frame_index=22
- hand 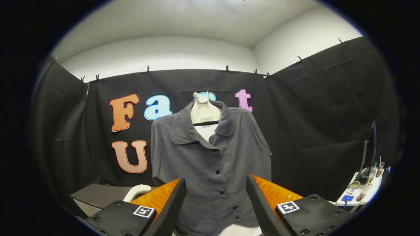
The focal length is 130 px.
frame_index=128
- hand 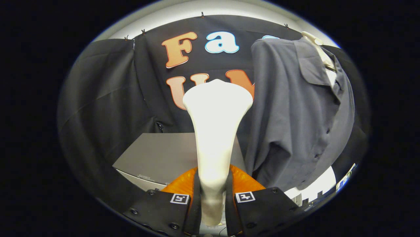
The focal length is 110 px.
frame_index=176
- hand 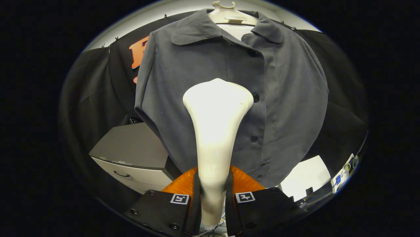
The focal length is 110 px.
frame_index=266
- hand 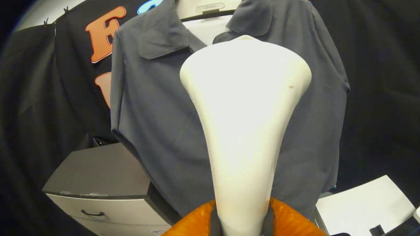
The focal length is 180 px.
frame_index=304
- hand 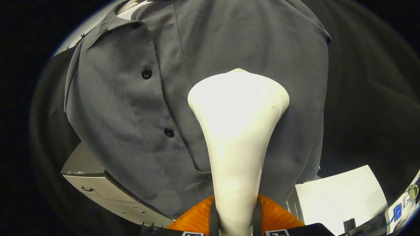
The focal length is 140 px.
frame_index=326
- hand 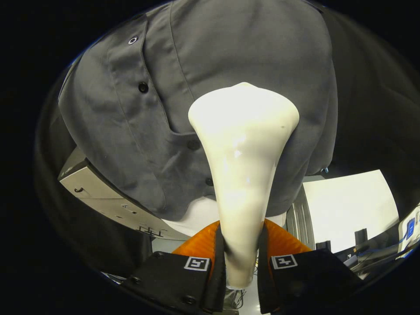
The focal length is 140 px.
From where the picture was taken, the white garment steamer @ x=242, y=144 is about 0.4 feet away.
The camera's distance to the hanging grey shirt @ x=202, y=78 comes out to 0.4 feet.
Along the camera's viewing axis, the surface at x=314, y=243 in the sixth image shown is 1.0 feet out.
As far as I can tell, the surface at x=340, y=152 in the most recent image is 2.3 feet from the camera.
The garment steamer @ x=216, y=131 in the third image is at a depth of 0.4 feet.
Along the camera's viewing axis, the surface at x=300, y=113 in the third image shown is 0.6 feet out.
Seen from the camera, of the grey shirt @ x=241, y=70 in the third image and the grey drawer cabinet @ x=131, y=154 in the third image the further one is the grey drawer cabinet.
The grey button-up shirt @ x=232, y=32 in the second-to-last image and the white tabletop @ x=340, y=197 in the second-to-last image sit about 2.5 feet from each other.
